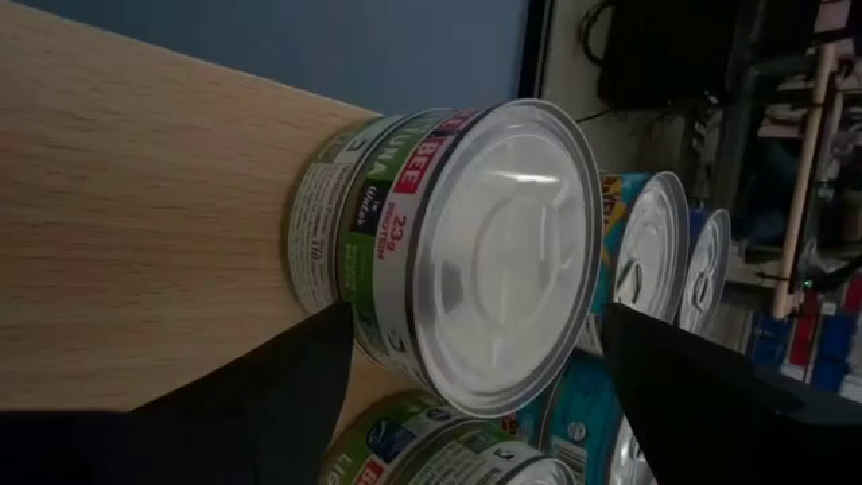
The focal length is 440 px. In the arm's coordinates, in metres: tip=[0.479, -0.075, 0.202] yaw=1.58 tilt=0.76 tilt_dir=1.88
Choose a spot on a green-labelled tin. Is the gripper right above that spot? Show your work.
Green-labelled tin: at (445, 256)
Where the gripper would land: (468, 316)
Offset right in the picture ~ -0.009 m
Offset up in the picture ~ 0.016 m
Picture right, in the arm's axes = (cos(yaw), sin(yaw)) = (cos(1.58), sin(1.58)) = (-0.009, 1.000)
Picture up, in the arm's axes = (-sin(yaw), cos(yaw)) = (-1.000, -0.009)
Move = offset right * picture right + offset up * picture up = -0.009 * (-0.009, 1.000) + 0.016 * (-1.000, -0.009) = (-0.016, -0.009) m
Goal = tip + move = (0.479, -0.075) + (-0.016, -0.009) = (0.463, -0.084) m
Distance to move = sqrt((-0.016)**2 + (-0.009)**2) = 0.018 m
Lined up (within 0.02 m)? 0.018 < 0.02, so yes
